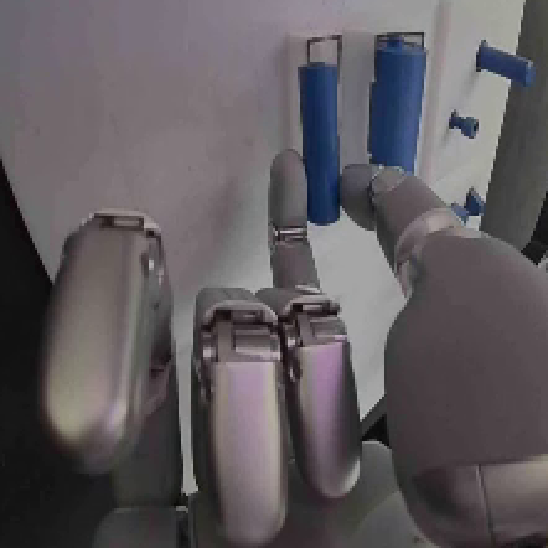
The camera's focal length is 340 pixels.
range to the spot at pixel [177, 142] = 12.3 centimetres
nearer item, the spot at pixel [152, 147] vs the spot at pixel [517, 117] = the spot at pixel [152, 147]
the spot at pixel [323, 256] vs the spot at pixel [187, 283] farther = the spot at pixel [323, 256]
depth of the spot at pixel [179, 226] = 13.8 centimetres
dist the spot at pixel [177, 142] to the spot at pixel [179, 226] = 2.8 centimetres
